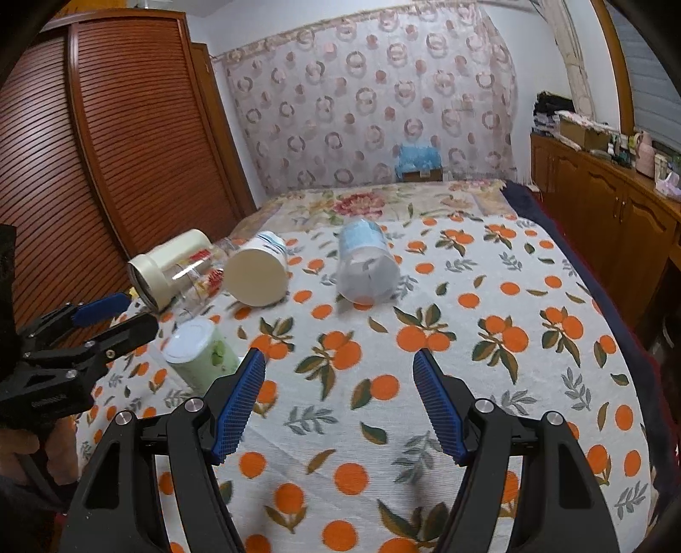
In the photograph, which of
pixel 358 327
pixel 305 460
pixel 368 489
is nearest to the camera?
pixel 368 489

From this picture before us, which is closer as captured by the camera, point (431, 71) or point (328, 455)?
point (328, 455)

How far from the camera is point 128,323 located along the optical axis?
11.6cm

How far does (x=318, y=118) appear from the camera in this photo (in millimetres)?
1801

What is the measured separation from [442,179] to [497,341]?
1863 mm

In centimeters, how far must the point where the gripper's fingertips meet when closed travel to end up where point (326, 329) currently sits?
10.9

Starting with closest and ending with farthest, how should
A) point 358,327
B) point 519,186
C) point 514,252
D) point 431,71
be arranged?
1. point 358,327
2. point 514,252
3. point 519,186
4. point 431,71

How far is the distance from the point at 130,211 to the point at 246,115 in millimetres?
1660

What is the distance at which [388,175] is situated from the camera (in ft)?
6.55

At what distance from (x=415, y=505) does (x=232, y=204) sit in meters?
1.52

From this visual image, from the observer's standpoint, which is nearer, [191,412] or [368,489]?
[191,412]

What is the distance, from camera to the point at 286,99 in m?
1.73

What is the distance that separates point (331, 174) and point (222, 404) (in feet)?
7.38

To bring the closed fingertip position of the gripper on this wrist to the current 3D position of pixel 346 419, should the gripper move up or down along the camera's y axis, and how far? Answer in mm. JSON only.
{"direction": "down", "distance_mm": 54}

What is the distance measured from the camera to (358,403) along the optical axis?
171mm

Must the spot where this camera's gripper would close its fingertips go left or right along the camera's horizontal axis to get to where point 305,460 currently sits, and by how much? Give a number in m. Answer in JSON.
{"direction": "left", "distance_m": 0.023}

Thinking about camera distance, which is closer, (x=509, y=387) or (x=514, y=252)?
(x=509, y=387)

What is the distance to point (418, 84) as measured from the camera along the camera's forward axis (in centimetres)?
145.9

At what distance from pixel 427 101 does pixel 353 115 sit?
0.60 meters

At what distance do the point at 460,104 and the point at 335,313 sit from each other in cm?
205.8

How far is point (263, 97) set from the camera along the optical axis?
1729 millimetres

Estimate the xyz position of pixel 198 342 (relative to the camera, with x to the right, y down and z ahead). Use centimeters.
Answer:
(-10.1, 4.0, 16.6)

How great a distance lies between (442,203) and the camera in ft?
3.50

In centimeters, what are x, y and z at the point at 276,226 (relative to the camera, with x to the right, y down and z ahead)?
(-28.7, -27.4, 115.0)

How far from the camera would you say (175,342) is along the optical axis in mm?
170

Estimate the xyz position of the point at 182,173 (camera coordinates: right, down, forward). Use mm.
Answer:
(-728, -525, 978)

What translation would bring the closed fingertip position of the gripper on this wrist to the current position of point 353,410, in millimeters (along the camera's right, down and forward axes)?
(9, 49, 38)
